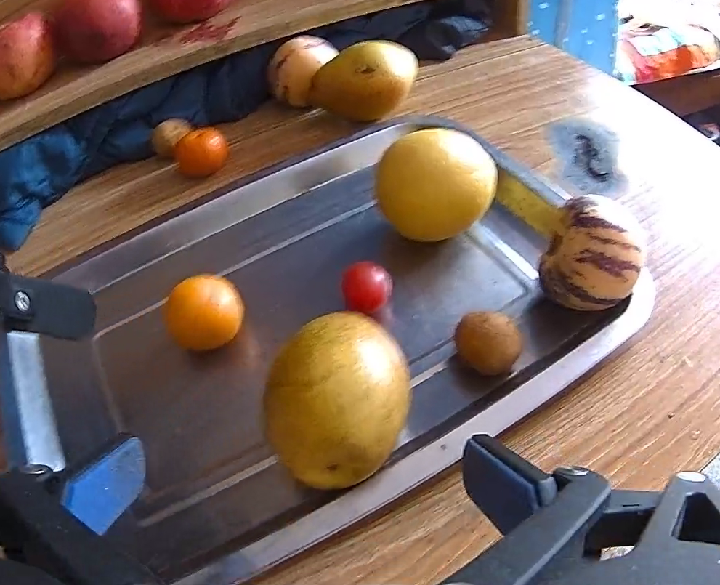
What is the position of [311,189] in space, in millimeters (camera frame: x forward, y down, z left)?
(318, -61, 28)

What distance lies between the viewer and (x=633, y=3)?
1313 mm

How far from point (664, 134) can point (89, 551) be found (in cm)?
40.7

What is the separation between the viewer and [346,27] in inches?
15.52

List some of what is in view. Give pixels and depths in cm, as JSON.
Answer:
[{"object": "brown kiwi-like fruit", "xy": [489, 343], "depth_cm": 21.5}, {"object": "rectangular stainless-steel tray", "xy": [57, 391], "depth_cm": 23.6}, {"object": "small orange mandarin", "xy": [203, 311], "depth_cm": 22.9}, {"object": "purple-striped cream melon-like fruit", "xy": [591, 253], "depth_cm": 21.2}, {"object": "round yellow citrus", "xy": [435, 184], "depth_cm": 25.1}, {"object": "red cherry tomato", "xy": [366, 285], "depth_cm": 24.4}]

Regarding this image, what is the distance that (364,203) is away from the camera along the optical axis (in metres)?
0.306

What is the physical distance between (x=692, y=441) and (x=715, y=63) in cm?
149.9

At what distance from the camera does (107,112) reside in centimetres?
33.2

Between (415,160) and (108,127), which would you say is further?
(108,127)

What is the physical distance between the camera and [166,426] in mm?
221

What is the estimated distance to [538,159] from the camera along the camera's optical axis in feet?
1.063

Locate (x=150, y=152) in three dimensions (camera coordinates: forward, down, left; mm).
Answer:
(363, -103, 149)

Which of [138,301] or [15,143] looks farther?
[15,143]

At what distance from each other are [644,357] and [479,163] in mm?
121

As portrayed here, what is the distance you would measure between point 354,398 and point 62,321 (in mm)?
95

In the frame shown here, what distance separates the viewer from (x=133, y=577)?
0.187 feet

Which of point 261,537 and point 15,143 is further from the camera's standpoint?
point 15,143

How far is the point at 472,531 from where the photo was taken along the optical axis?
7.25 inches
